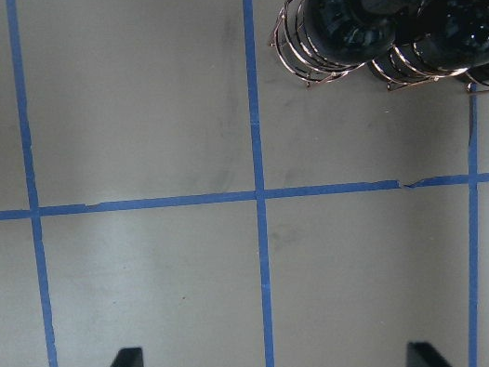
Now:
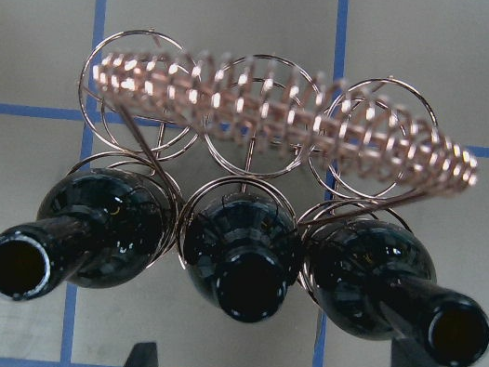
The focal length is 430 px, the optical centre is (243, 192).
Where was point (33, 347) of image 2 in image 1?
[231, 182]
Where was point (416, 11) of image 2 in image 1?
out of view
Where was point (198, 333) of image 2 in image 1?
[369, 147]
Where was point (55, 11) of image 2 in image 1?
out of view
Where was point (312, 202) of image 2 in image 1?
hidden
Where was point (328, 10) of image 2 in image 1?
out of view
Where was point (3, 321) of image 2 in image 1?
[201, 164]
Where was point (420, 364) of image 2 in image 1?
on the gripper
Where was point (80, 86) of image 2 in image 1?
out of view
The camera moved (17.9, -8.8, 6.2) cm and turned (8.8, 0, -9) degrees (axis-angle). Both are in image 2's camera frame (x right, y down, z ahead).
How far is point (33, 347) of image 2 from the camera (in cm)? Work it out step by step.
Same point in image 1: (231, 182)
Lens distortion: small
Corrected for the turn = (231, 182) rotated by (-8.8, 0, 9) degrees = (227, 246)
Parallax in x = 227 - 33 = 194 px
Pixels from centre = 227 - 243 = -16 px
Depth = (focal length × move right - pixels from centre × move ahead) / parallax = (430 × 17.9 - (-16) × 6.2) / 194 = (7697 - (-99.2)) / 194 = 7796.2 / 194 = 40.2 cm
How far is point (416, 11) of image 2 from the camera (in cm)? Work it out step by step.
Same point in image 1: out of view, so can't triangulate
Depth by eye ≈ 42.0 cm
